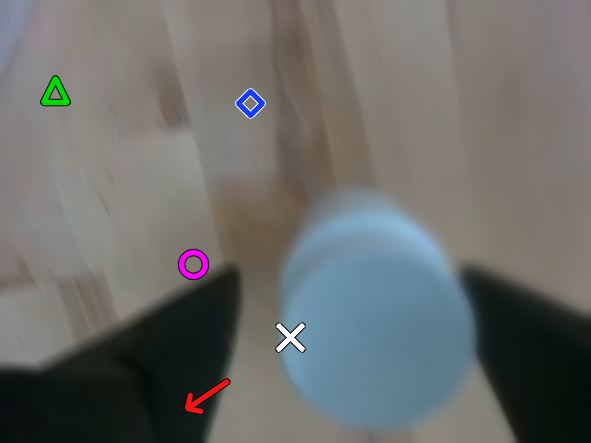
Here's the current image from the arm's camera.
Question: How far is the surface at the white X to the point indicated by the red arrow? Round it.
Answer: 1 inch

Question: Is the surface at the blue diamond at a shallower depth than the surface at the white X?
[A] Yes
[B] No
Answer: [B] No

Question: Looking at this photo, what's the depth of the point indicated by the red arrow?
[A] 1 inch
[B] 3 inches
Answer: [B] 3 inches

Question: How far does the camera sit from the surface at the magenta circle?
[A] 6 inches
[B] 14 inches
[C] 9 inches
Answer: [A] 6 inches

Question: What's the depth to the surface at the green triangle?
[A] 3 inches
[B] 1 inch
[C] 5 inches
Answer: [C] 5 inches

